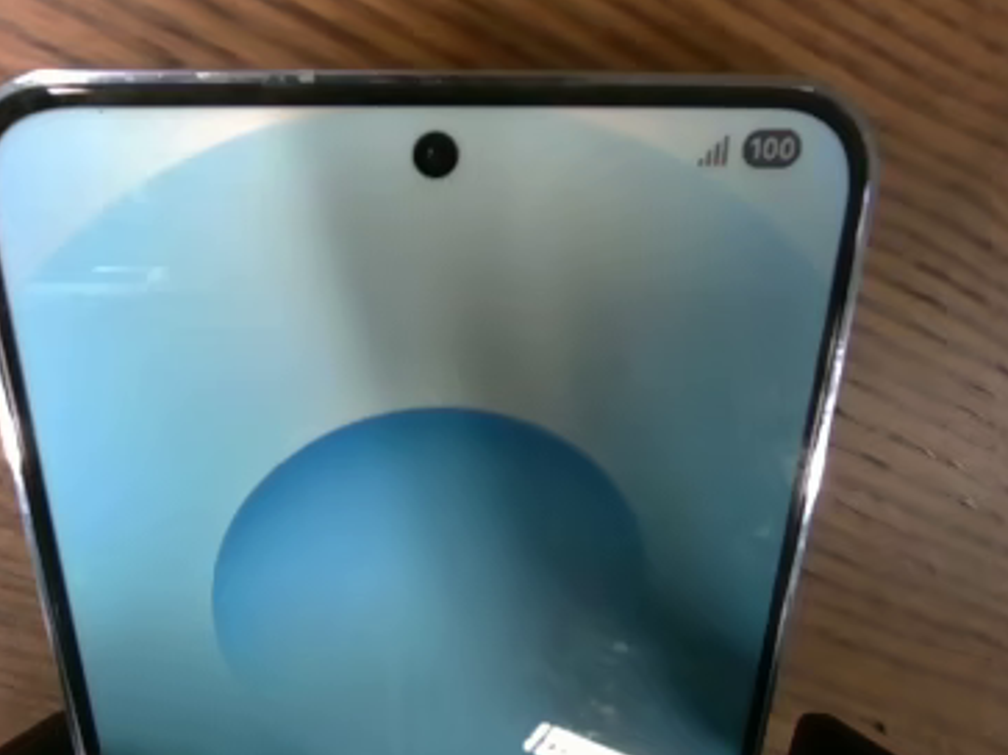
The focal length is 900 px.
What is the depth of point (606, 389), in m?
0.076
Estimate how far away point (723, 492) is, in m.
0.081
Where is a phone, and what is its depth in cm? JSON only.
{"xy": [417, 315], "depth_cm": 7.3}
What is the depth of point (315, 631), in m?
0.084
